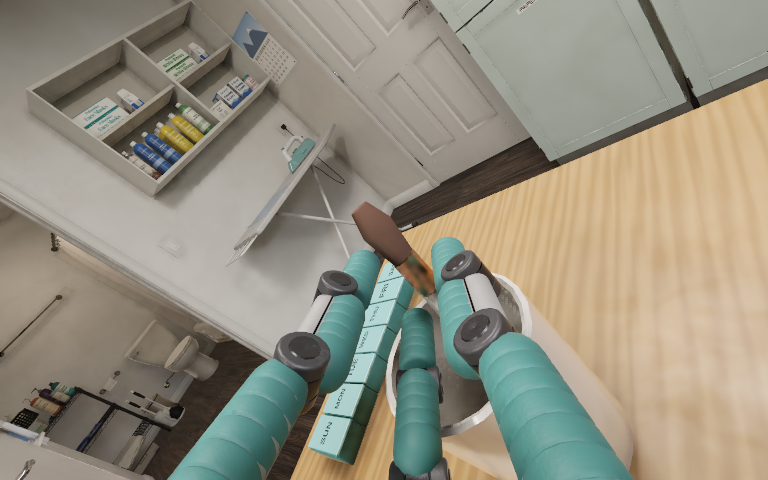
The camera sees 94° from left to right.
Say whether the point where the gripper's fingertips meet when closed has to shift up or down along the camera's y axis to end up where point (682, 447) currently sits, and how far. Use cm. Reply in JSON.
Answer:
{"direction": "down", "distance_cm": 6.9}

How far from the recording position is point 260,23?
2.25 m

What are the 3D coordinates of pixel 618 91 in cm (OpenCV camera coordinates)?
(92.2, -58.4, 141.3)

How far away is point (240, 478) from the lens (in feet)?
0.21

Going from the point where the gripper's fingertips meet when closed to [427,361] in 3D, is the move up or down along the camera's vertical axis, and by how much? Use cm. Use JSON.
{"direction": "down", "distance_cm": 2.6}

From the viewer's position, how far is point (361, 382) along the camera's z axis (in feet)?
1.07

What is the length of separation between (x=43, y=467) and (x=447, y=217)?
166.4 cm

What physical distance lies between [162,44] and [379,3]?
1365 mm

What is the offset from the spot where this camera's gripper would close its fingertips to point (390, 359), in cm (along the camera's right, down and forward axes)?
(-0.8, 3.8, 2.0)

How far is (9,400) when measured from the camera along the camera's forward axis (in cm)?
335.1

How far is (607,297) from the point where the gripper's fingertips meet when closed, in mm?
149

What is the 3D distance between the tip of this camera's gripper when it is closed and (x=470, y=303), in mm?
60

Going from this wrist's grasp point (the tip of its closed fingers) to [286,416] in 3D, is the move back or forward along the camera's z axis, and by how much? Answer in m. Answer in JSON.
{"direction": "back", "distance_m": 0.083}

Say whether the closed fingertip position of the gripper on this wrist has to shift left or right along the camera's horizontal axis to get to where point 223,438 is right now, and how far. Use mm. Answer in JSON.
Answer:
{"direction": "left", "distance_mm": 43}

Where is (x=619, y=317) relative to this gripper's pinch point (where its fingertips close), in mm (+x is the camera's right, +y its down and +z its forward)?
(132, 23, 53)

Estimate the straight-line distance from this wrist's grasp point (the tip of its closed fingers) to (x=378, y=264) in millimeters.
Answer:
19

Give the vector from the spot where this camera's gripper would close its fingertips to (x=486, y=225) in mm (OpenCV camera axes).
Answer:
(97, -39, 214)

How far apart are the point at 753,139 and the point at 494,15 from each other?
1.39m

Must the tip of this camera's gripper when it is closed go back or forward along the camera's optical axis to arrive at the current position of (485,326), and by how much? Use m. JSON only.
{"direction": "back", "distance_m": 0.078}

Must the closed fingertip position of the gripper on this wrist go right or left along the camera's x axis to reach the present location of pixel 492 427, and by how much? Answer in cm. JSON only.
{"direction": "right", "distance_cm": 2.8}
